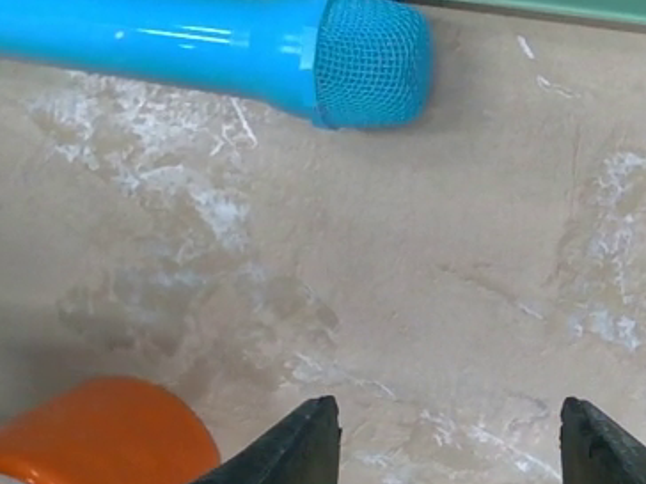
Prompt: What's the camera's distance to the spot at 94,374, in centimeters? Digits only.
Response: 35.6

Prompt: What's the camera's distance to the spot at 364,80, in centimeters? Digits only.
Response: 26.3

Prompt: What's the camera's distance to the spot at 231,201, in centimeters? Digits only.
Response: 32.8

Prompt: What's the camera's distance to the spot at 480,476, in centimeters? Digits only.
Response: 30.7

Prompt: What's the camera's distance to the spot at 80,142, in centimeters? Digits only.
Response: 34.5

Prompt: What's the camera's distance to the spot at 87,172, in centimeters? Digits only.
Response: 34.6

